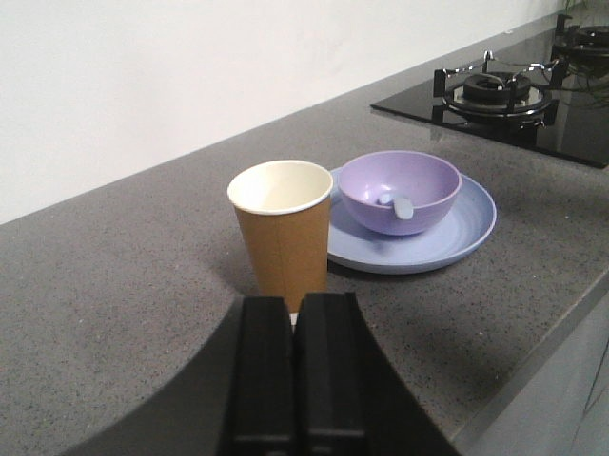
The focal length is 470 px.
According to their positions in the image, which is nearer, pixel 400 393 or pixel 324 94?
pixel 400 393

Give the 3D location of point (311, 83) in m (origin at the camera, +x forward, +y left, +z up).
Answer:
(0.908, -0.034, 0.242)

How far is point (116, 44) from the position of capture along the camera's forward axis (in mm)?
657

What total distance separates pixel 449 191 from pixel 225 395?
481 millimetres

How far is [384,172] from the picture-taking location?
22.67 inches

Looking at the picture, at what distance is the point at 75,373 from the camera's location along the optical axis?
0.41 metres

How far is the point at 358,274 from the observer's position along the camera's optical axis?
48.0 cm

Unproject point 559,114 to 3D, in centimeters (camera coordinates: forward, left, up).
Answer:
(77.5, -43.3, 15.4)

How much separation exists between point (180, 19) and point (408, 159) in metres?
0.40

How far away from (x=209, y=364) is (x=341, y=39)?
911mm

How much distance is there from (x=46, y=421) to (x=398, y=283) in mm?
324

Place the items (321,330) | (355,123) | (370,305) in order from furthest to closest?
(355,123) > (370,305) > (321,330)

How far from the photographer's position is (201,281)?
49.7 cm

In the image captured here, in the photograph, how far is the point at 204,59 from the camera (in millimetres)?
749

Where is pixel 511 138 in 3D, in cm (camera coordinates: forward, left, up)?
(71.4, -32.8, 10.6)

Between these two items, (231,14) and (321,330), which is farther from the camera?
(231,14)

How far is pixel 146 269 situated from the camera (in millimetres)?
526

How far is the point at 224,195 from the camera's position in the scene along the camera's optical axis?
2.134 ft

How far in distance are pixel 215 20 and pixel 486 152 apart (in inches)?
18.05

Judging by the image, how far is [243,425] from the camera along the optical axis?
0.08 m

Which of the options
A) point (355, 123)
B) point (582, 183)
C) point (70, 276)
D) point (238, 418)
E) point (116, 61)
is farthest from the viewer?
point (355, 123)

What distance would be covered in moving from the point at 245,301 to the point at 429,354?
0.32m

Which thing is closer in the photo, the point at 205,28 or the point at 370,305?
the point at 370,305
